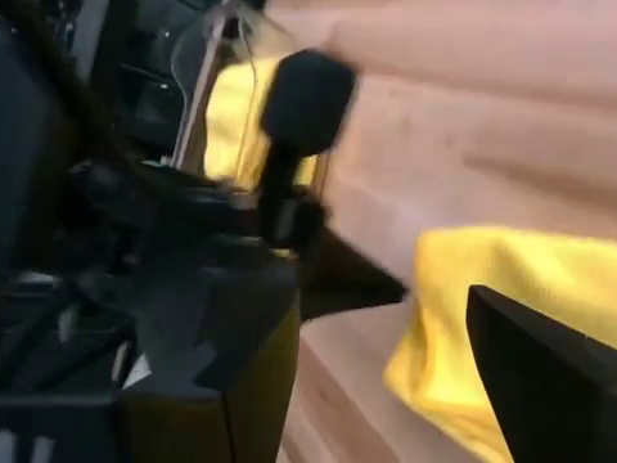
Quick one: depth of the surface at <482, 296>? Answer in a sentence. The surface at <482, 296> appears at a camera distance of 93 mm.
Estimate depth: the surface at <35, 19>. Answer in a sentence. The range from the camera to the surface at <35, 19> is 109 mm.
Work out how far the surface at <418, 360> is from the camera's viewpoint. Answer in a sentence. The depth of the surface at <418, 360> is 241 mm.
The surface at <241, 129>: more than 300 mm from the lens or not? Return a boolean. true
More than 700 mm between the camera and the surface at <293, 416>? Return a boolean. false
